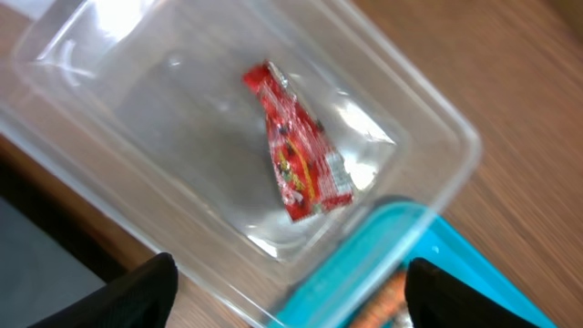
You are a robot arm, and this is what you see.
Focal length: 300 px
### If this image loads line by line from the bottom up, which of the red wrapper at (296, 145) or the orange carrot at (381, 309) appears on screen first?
The orange carrot

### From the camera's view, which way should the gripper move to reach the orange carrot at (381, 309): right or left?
Right

